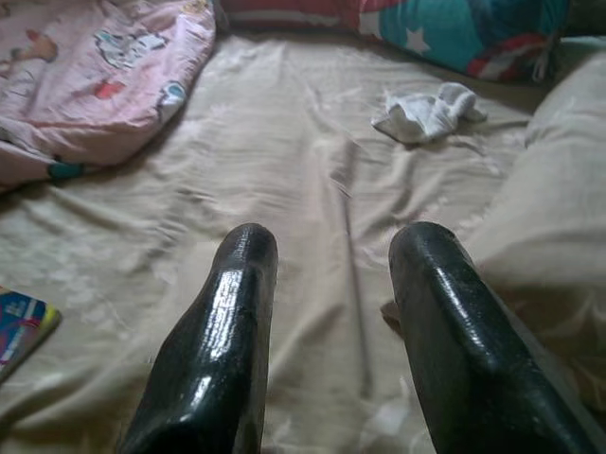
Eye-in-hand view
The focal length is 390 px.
Assess if point (436, 305) is at a larger distance from the camera than point (142, 112).
A) No
B) Yes
A
Give an estimate of the distance between point (179, 340) and point (546, 185).
A) 9 cm
B) 37 cm
C) 18 cm
B
I need the actual distance from point (408, 242) to point (142, 112), not the on-screen one.
A) 85 cm
B) 184 cm
C) 58 cm
D) 125 cm
C
Which is farther away in this picture, point (285, 158) or point (546, 185)?
A) point (285, 158)
B) point (546, 185)
A
I'd like the distance from the camera to point (452, 213).
A) 46 cm
B) 177 cm
C) 91 cm
A
In this picture, how far from the camera is point (179, 340)?
A) 6 cm
B) 4 cm
A
How far off is point (408, 242) from whoever took this picture?
A) 6 cm
B) 15 cm
C) 9 cm
C
